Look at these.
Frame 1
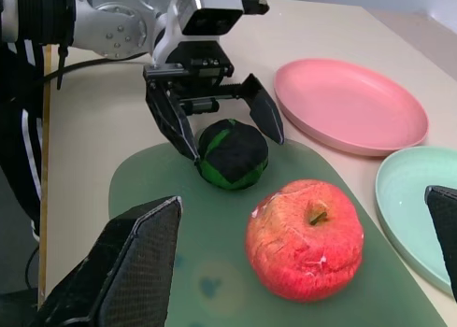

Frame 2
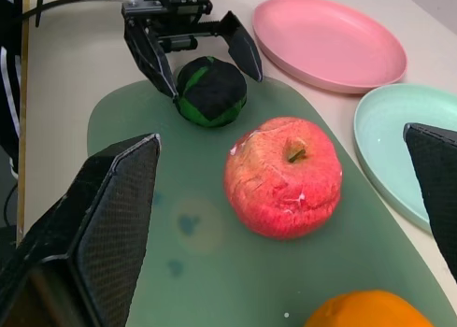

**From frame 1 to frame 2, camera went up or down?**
Down.

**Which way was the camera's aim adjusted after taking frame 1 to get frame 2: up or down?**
Down.

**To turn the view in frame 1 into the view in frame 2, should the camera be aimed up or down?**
Down.

